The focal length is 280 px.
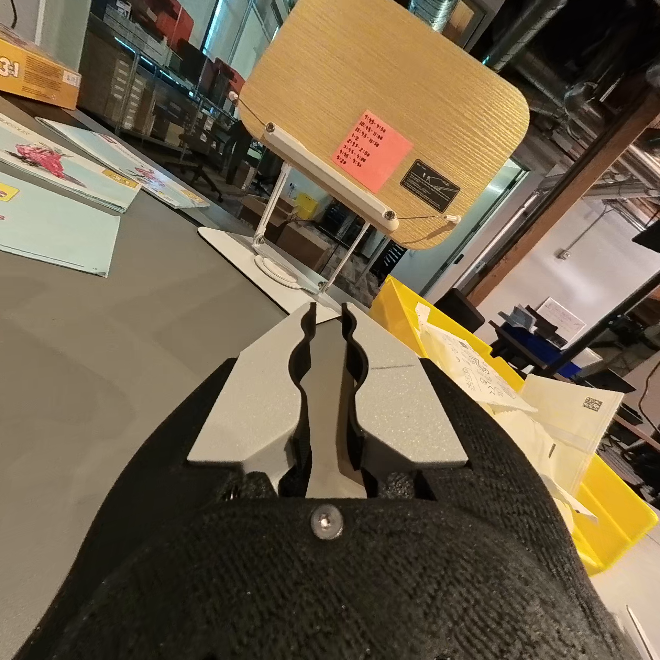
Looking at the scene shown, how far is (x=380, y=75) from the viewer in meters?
0.357

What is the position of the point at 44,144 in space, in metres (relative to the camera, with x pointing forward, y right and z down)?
(0.327, -0.337, -0.219)

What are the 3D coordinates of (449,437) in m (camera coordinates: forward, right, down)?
(0.069, 0.030, 0.027)

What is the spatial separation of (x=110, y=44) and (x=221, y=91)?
172.9 centimetres

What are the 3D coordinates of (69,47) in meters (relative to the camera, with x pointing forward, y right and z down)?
(2.380, -2.238, -2.427)

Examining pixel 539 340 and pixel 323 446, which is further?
pixel 539 340

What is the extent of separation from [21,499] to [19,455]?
1.9 cm

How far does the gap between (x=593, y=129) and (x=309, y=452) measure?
11.750 feet

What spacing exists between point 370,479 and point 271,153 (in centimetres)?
574.3

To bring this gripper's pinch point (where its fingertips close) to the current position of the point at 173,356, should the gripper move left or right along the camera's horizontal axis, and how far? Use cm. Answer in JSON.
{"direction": "left", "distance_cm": 11.0}

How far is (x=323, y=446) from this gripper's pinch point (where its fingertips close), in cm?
11.7

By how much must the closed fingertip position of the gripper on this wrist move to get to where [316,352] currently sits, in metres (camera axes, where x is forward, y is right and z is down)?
(0.166, -0.015, 0.040)

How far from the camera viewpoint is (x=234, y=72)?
415.5 cm

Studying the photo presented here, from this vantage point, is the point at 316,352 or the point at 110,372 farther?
the point at 316,352

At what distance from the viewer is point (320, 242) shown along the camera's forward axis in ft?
9.752

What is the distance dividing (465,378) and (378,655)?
24.1 cm

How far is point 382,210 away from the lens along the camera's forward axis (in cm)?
34.6

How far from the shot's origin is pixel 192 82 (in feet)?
11.331

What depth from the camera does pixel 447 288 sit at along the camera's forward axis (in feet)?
13.251

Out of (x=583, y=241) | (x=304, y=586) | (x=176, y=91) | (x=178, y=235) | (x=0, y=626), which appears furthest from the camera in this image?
(x=583, y=241)

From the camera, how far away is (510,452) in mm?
66

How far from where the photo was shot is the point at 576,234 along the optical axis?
13.697 feet

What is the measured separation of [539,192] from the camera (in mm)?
3812

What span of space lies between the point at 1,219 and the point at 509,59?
3495 millimetres

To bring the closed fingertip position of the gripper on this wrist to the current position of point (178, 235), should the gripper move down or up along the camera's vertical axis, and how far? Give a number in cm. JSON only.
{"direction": "up", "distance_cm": 10.4}

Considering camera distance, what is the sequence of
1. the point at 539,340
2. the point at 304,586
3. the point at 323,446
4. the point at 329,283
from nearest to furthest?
the point at 304,586
the point at 323,446
the point at 329,283
the point at 539,340

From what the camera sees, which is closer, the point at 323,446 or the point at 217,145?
the point at 323,446
